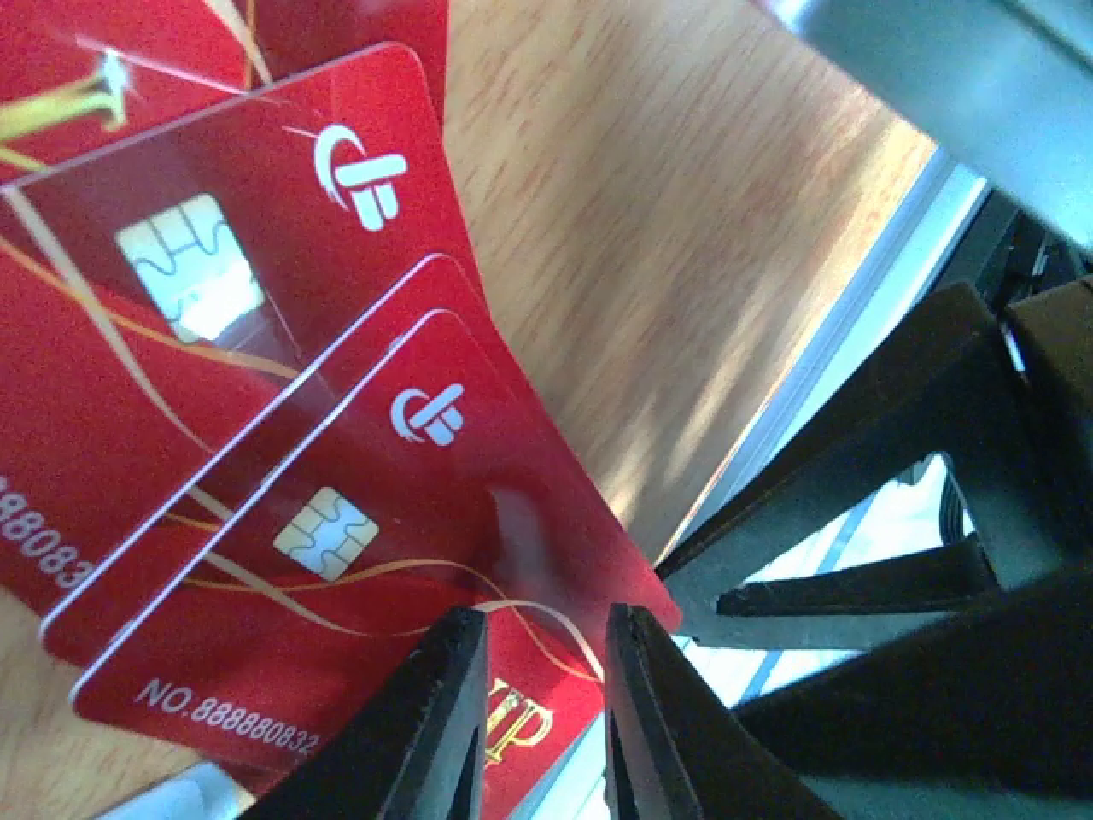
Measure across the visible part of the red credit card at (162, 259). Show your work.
Physical span: about 2.5 cm
Opposite edges: (88, 161), (270, 401)
Apparent span = sqrt((270 - 88)^2 + (401 - 161)^2) = 301 px
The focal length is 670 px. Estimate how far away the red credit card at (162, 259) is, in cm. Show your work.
Distance = focal length * physical span / apparent span = 670 * 2.5 / 301 = 5.6 cm
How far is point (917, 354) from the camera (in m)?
0.101
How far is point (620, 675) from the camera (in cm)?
8.1
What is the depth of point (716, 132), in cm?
10.4
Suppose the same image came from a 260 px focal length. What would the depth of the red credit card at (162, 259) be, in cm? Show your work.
Distance = focal length * physical span / apparent span = 260 * 2.5 / 301 = 2.2 cm
